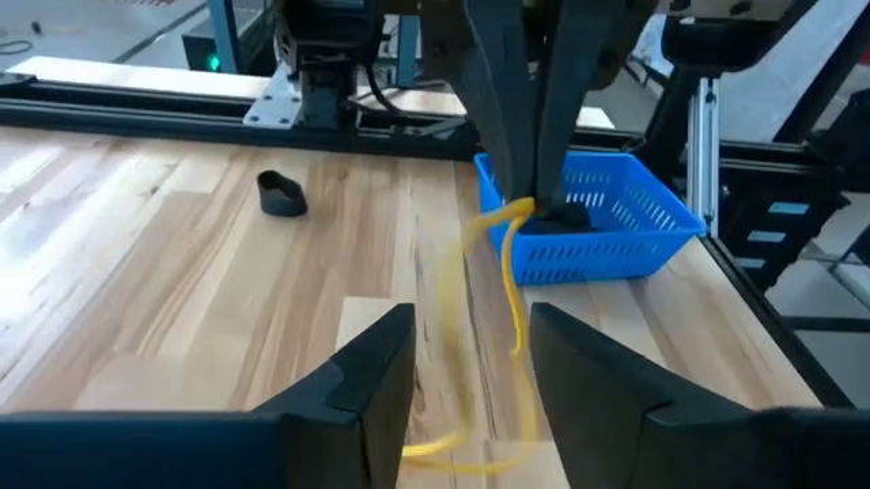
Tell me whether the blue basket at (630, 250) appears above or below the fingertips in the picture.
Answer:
The blue basket at (630, 250) appears above the fingertips in the picture.
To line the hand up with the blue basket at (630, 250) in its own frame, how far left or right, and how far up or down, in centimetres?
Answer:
Move the gripper 13.1 centimetres to the right and 5.7 centimetres down.
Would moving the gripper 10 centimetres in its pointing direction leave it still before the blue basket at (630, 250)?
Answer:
yep
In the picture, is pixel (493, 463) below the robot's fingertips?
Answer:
Yep.
